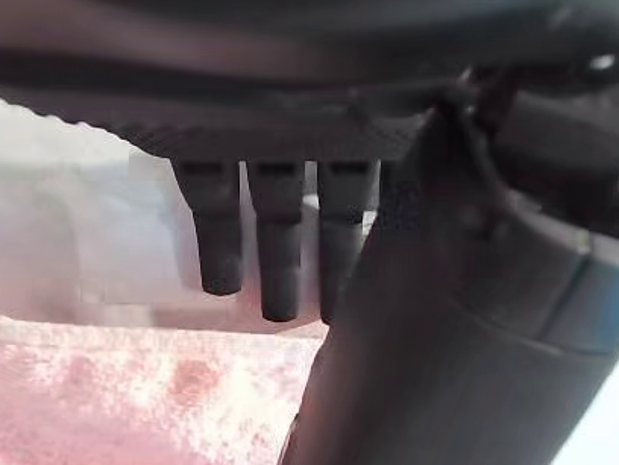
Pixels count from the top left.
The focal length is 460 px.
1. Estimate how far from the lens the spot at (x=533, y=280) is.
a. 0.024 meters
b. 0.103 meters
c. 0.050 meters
c
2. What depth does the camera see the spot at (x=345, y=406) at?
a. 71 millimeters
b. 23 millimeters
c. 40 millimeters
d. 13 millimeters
a
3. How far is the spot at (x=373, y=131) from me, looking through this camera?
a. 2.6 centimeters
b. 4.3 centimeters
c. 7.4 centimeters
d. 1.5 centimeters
c
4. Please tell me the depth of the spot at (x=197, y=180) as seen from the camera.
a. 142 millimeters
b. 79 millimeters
a
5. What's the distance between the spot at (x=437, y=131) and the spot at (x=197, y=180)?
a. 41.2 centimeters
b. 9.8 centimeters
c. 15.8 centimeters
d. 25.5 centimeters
b
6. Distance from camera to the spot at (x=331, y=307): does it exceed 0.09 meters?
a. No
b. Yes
b
